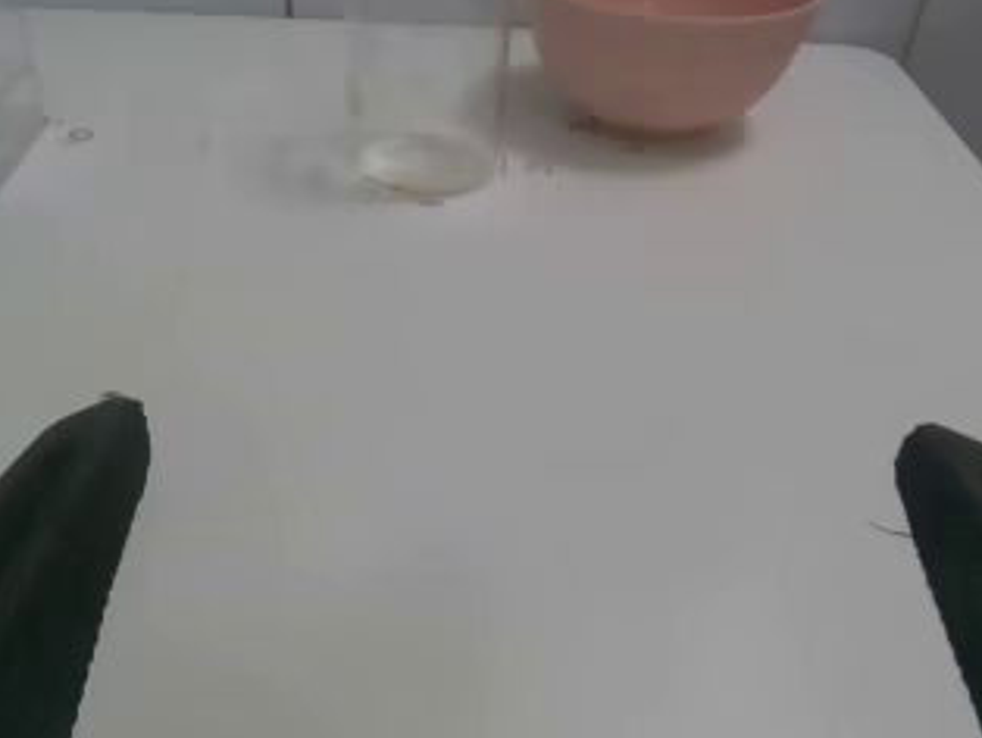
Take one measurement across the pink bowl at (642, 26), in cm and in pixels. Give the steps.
Physical size ≈ 12.6 cm
Edges: (536, 34), (805, 34)
Size in pixels = 805 - 536 = 269 px
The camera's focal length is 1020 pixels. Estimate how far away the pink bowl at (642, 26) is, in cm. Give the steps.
Distance from the camera = focal length * physical size / size in pixels = 1020 * 12.6 / 269 = 47.8 cm
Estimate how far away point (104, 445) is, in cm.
10.8
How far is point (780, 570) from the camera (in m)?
0.302
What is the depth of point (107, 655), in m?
0.271
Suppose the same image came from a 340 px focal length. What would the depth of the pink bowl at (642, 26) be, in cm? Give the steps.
Distance from the camera = focal length * physical size / size in pixels = 340 * 12.6 / 269 = 15.9 cm
